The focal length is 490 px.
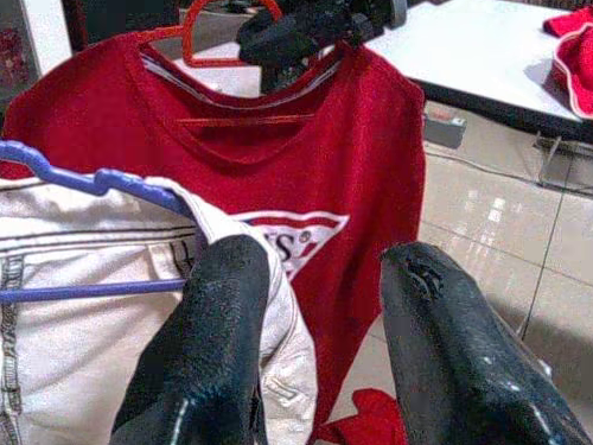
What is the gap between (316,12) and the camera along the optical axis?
13.24 inches

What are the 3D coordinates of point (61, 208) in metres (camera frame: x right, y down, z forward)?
(-0.108, -0.006, 0.216)

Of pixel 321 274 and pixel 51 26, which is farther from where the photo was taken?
pixel 51 26

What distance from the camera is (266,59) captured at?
36.0 centimetres

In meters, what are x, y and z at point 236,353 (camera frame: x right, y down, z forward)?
(-0.008, 0.018, 0.067)

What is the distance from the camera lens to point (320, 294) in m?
0.528

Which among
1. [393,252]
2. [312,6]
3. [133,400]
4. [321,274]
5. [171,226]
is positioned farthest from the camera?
[321,274]

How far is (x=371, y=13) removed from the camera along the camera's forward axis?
0.334 meters

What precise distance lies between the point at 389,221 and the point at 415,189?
4.4 cm

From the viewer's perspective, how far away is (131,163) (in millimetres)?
392

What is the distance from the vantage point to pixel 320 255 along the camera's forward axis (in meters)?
0.494

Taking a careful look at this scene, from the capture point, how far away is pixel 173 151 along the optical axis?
0.395 metres

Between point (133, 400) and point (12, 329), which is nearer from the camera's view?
point (133, 400)

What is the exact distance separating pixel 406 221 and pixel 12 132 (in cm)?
35.8

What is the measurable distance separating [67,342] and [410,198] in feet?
1.102

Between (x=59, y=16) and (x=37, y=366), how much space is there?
74.4 centimetres

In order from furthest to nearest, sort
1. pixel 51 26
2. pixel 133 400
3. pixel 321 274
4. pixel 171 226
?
pixel 51 26 > pixel 321 274 > pixel 171 226 > pixel 133 400

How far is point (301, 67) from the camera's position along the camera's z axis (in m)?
0.382

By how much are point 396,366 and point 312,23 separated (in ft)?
0.991

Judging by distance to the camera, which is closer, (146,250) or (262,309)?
(262,309)

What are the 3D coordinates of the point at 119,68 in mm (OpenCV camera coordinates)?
(-131, -114, 350)

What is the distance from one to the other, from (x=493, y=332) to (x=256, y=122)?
0.363 meters

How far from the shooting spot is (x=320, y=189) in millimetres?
451
